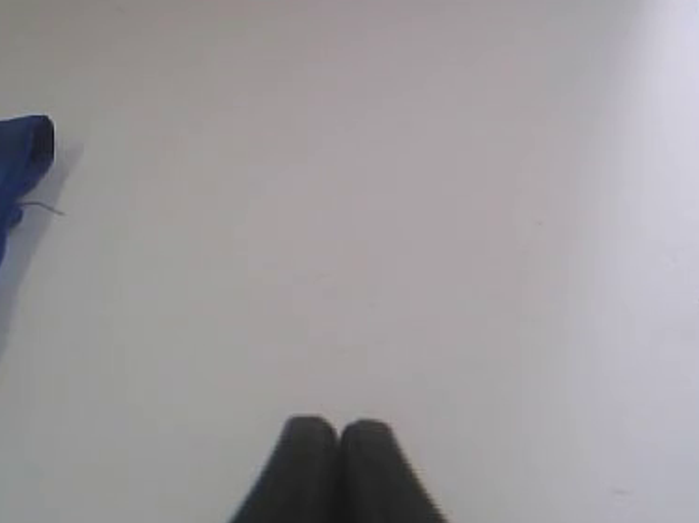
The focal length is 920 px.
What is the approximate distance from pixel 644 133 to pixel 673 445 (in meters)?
0.219

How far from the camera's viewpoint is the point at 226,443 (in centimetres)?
31.6

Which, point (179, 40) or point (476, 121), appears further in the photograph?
point (179, 40)

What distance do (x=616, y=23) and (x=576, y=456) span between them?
37.8 centimetres

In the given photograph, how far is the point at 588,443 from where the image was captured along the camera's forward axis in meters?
0.319

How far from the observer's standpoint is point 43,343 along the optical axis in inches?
13.98

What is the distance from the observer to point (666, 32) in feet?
1.945

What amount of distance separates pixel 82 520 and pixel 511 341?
0.170 metres

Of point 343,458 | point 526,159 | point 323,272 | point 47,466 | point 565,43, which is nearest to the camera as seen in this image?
point 343,458

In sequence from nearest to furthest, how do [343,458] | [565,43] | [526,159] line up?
[343,458], [526,159], [565,43]

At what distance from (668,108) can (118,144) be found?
0.981 ft

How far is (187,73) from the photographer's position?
54.2cm

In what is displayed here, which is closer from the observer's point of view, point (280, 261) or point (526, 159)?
point (280, 261)

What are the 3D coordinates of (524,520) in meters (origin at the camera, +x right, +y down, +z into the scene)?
(0.055, 0.082, 0.293)

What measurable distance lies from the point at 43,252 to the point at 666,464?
26.6 cm

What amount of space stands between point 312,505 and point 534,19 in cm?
56.2

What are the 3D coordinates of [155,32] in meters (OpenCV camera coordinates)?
(-0.125, -0.148, 0.588)

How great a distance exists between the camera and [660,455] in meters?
0.315

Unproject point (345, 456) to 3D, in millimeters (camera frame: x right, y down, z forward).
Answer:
(0, 22, 105)

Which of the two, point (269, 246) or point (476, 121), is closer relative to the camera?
point (269, 246)

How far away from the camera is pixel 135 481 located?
0.303 metres

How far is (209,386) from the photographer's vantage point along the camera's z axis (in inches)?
13.31

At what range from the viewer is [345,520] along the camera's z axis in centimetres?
9.6
